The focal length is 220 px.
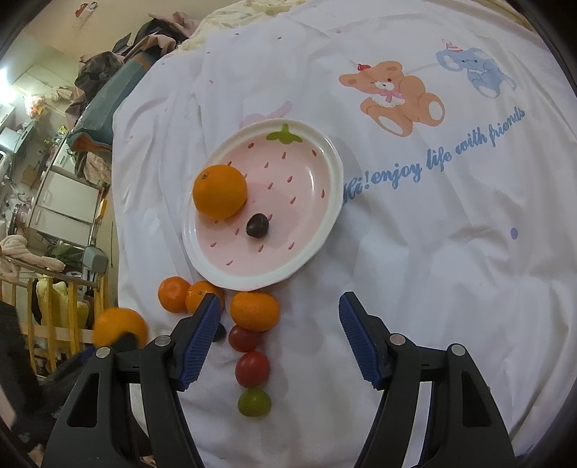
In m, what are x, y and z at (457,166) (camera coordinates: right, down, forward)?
(0.160, -0.065, 0.159)

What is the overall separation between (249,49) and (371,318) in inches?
20.56

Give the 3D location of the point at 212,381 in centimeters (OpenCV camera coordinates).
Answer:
(-8.2, 16.1, 19.4)

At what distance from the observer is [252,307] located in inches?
7.05

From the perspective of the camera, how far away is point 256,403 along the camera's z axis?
0.159 metres

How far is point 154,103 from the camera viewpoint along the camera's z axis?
405 millimetres

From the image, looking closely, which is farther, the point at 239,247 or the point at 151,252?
the point at 151,252

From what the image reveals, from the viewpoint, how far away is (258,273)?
20.8cm

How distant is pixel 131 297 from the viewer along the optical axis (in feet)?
0.851

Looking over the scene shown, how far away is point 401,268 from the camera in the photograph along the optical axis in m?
0.156

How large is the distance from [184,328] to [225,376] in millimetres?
156

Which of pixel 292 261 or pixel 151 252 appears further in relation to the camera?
pixel 151 252

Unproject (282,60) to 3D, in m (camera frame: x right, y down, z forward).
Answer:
(-0.007, -0.301, 0.301)

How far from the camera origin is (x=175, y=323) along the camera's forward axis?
0.233 m

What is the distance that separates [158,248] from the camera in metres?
0.280

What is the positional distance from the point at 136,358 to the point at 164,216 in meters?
0.271

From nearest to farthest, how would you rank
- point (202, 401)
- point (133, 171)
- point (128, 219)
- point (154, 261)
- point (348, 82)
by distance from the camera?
point (202, 401), point (348, 82), point (154, 261), point (128, 219), point (133, 171)

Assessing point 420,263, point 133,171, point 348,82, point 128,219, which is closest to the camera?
point 420,263

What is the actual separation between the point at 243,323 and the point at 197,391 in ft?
0.390

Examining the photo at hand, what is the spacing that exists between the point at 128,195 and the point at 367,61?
0.458m

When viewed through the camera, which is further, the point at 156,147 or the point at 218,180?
the point at 156,147

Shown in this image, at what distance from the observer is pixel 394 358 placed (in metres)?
0.066

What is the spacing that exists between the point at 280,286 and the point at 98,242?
91.40 inches
